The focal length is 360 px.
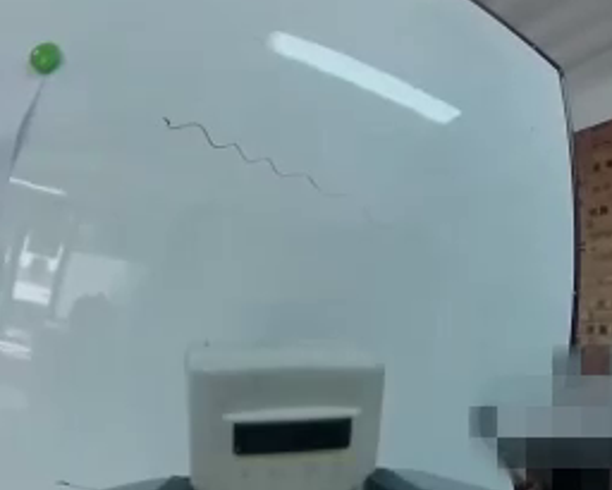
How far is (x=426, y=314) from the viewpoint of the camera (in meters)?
0.41

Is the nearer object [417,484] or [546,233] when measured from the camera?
[417,484]

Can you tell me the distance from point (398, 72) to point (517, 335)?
15.52 inches

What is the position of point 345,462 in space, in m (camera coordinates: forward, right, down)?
(0.096, 0.013, 0.065)

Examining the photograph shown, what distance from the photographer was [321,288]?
1.180 feet

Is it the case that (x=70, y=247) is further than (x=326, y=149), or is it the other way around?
(x=326, y=149)

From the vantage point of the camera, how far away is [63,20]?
0.995ft

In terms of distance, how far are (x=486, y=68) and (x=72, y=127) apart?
0.59m

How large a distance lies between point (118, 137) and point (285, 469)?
31.9 centimetres

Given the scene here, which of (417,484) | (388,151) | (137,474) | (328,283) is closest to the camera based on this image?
(417,484)

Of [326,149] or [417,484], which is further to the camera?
[326,149]

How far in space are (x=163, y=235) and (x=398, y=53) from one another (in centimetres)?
38.8

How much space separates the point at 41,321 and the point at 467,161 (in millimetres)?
526

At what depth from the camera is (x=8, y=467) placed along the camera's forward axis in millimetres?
214

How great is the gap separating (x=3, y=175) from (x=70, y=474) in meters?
0.27

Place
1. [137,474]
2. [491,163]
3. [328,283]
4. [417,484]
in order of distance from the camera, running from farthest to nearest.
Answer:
[491,163] > [328,283] > [137,474] > [417,484]

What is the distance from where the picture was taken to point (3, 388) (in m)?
0.23

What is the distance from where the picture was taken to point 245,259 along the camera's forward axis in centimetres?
33.4

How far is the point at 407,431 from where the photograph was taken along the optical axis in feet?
1.22

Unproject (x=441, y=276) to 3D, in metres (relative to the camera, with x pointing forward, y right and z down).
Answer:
(0.425, 0.164, 0.035)

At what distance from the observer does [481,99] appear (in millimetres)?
519

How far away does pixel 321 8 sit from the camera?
43.0 cm

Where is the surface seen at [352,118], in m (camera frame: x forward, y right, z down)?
(0.413, 0.054, -0.147)
